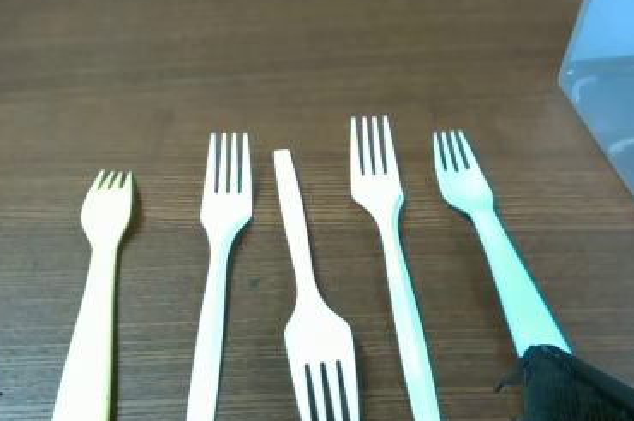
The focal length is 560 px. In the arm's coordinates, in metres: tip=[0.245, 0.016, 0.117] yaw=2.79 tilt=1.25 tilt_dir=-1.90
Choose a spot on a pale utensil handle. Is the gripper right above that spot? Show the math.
Pale utensil handle: pixel (528, 317)
Going straight down, the gripper lands: below the picture
Error right in the picture ~ 0.109 m
Error up in the picture ~ 0.084 m
Picture right, in the arm's axes = (cos(yaw), sin(yaw)) = (cos(2.79), sin(2.79)) = (-0.939, 0.344)
Picture up, in the arm's axes = (-sin(yaw), cos(yaw)) = (-0.344, -0.939)
Move = error right * picture right + error up * picture up = 0.109 * (-0.939, 0.344) + 0.084 * (-0.344, -0.939) = (-0.131, -0.041) m
New position = tip + move = (0.245, 0.016) + (-0.131, -0.041) = (0.114, -0.025) m
Length of the move = sqrt((-0.131)**2 + (-0.041)**2) = 0.137 m
Lined up (within 0.02 m)? 0.137 >= 0.02, so no
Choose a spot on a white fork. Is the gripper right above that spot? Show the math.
White fork: pixel (372, 158)
Going straight down, the gripper lands: below the picture
Error right in the picture ~ 0.057 m
Error up in the picture ~ 0.191 m
Picture right, in the arm's axes = (cos(yaw), sin(yaw)) = (cos(2.79), sin(2.79)) = (-0.939, 0.344)
Picture up, in the arm's axes = (-sin(yaw), cos(yaw)) = (-0.344, -0.939)
Move = error right * picture right + error up * picture up = 0.057 * (-0.939, 0.344) + 0.191 * (-0.344, -0.939) = (-0.119, -0.160) m
New position = tip + move = (0.245, 0.016) + (-0.119, -0.160) = (0.126, -0.144) m
Length of the move = sqrt((-0.119)**2 + (-0.160)**2) = 0.199 m
Lined up (within 0.02 m)? 0.199 >= 0.02, so no
